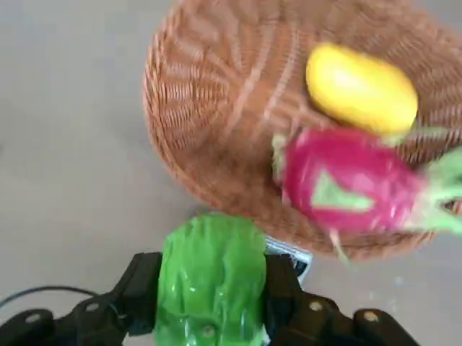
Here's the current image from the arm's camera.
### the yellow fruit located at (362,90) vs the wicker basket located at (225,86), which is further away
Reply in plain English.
Checking the yellow fruit located at (362,90) against the wicker basket located at (225,86), the farther from the camera turns out to be the wicker basket.

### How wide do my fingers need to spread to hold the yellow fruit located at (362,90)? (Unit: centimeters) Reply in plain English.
The real width of the yellow fruit located at (362,90) is roughly 6.3 cm.

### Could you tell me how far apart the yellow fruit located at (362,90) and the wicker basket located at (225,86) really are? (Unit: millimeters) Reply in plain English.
The distance from the yellow fruit located at (362,90) to the wicker basket located at (225,86) is 142 mm.

